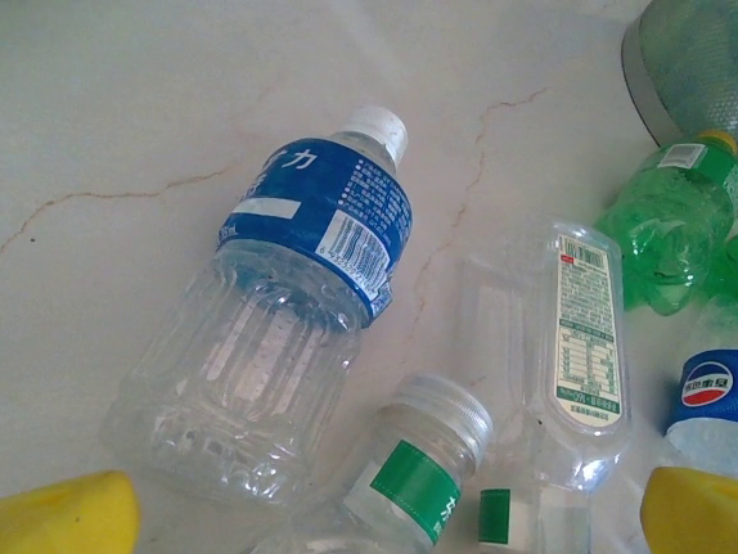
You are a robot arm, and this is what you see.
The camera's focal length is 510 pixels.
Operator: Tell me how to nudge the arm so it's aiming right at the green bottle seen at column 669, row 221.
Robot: Right: 14.0 cm; up: 0.3 cm
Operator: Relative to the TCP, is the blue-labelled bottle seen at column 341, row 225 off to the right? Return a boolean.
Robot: False
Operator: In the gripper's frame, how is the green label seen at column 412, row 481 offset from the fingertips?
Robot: Right: 0.8 cm; down: 4.3 cm; forward: 4.8 cm
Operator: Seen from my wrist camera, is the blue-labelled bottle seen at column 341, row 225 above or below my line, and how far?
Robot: Up: 2.5 cm
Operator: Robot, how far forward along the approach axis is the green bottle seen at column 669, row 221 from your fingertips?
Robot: 17.3 cm
